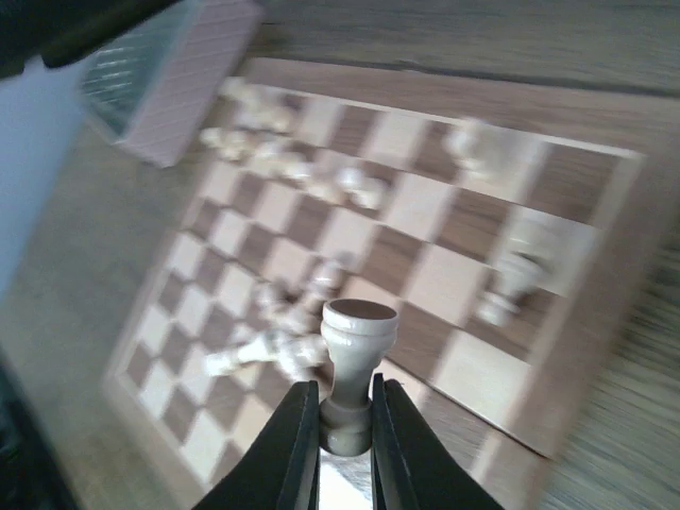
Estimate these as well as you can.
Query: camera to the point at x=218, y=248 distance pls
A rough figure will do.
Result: Roughly 29 cm.
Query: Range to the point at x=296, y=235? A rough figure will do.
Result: Roughly 25 cm.
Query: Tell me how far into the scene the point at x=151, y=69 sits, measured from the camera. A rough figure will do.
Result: Roughly 48 cm.
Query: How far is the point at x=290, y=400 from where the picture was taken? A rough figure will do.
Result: Roughly 8 cm.
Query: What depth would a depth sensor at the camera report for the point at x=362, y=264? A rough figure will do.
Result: Roughly 22 cm.
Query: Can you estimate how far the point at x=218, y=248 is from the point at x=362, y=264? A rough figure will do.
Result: Roughly 12 cm.
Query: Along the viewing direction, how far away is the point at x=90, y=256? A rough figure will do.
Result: Roughly 44 cm.
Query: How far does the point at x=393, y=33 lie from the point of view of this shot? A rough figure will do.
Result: Roughly 28 cm.
